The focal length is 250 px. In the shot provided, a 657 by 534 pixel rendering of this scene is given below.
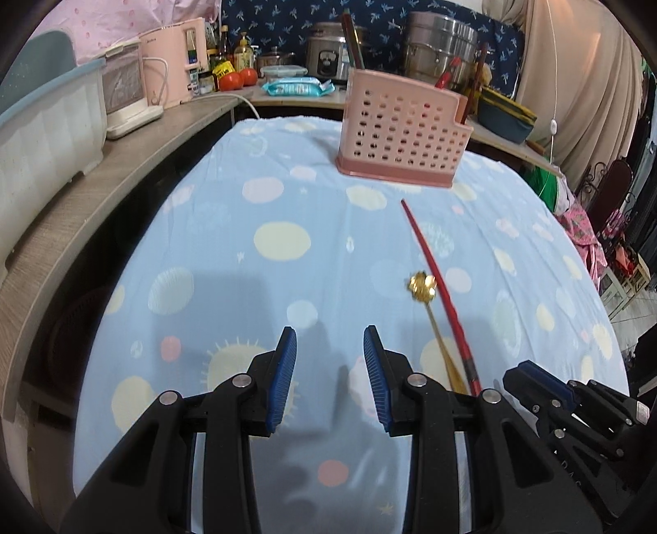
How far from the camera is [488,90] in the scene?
574 millimetres

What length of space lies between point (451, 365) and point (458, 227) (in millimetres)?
178

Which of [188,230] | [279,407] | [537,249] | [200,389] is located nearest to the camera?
[279,407]

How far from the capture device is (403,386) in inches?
2.94

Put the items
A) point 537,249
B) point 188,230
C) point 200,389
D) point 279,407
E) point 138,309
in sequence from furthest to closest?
point 537,249 > point 188,230 > point 138,309 > point 200,389 > point 279,407

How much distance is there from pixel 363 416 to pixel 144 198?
36.0cm

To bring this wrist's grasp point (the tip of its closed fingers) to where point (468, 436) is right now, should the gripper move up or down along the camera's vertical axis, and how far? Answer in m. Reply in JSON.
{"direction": "down", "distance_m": 0.021}

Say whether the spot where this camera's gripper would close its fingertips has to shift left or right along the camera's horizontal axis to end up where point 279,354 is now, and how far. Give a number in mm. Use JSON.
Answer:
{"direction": "left", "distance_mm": 19}

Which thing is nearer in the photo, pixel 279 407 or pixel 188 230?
pixel 279 407

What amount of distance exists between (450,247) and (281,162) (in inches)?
9.65

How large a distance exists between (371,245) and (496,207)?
25.6 cm

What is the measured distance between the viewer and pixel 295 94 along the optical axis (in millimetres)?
578

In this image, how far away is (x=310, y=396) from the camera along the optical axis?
14.9cm

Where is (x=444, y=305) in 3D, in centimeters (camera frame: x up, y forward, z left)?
(-3.5, 20.5, -10.2)

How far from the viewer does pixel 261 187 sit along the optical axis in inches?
11.15

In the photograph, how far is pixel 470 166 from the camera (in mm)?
426

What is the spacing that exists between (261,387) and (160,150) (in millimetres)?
357

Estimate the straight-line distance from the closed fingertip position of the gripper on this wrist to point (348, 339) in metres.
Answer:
0.05

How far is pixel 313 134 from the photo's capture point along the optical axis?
41.1cm

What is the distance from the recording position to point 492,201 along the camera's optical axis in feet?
1.12

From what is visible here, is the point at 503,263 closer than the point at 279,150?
Yes

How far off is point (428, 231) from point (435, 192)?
0.332 ft

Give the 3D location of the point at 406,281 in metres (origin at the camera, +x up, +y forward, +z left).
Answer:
(-0.013, 0.218, -0.069)

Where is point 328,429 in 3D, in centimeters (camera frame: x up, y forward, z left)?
(-10.3, 13.6, 0.0)

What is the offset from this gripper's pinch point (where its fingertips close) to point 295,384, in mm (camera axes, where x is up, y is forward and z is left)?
(-43, 23, 22)

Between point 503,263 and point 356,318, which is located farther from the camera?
point 503,263

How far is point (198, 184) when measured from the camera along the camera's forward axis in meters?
0.28
